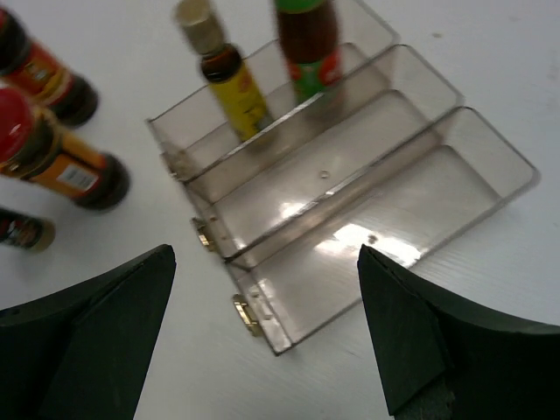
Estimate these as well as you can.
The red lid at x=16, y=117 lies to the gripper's left.
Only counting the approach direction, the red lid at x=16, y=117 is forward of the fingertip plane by 5.3 in.
